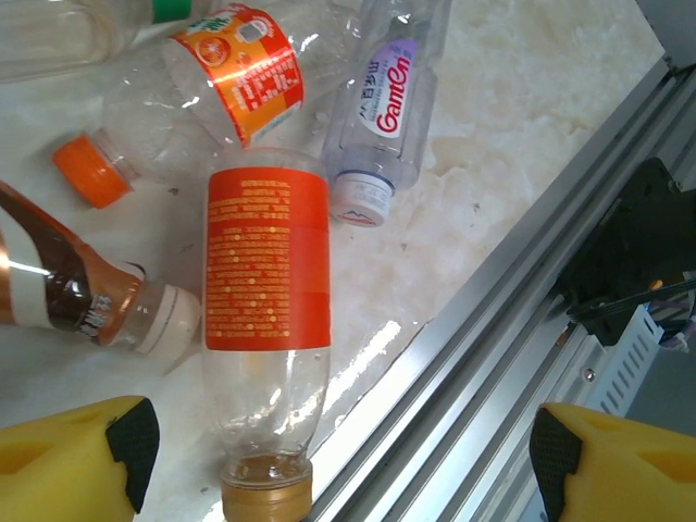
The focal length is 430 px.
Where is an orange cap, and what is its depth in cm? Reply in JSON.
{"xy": [81, 162], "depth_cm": 17.6}
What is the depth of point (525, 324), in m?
0.312
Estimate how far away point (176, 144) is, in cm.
19.3
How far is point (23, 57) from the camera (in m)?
0.201
